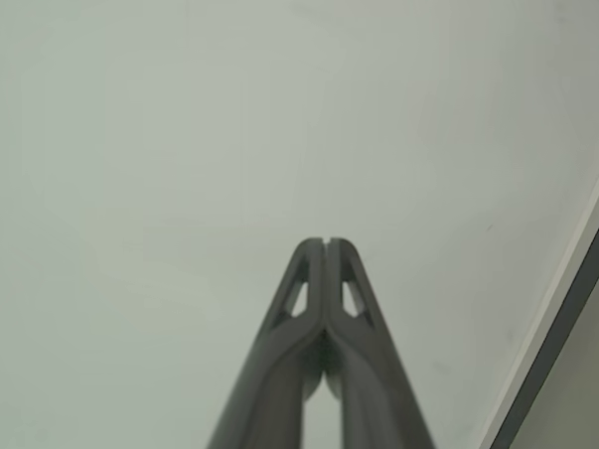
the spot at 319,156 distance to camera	60 centimetres.
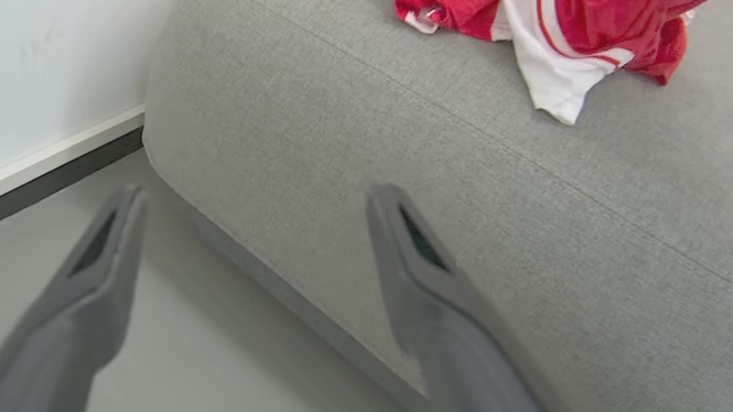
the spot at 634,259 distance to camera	37 centimetres.
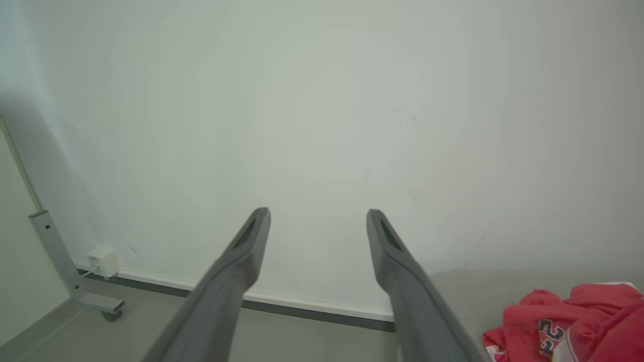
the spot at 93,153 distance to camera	71 centimetres.
